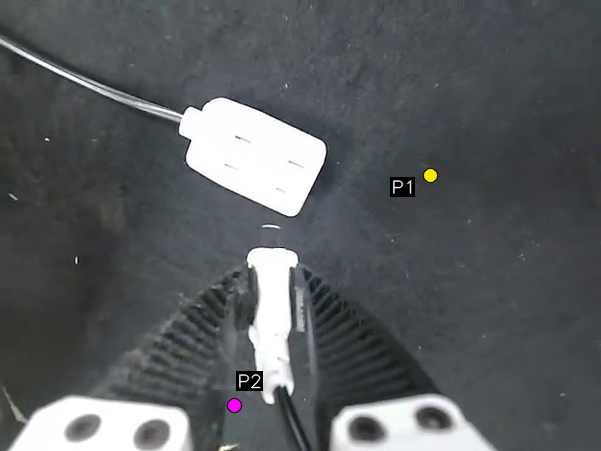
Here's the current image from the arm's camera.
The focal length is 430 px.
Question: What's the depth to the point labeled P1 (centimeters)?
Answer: 18.1 cm.

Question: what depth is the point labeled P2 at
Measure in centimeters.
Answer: 24.1 cm.

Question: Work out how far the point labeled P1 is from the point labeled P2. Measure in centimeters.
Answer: 16.5 cm.

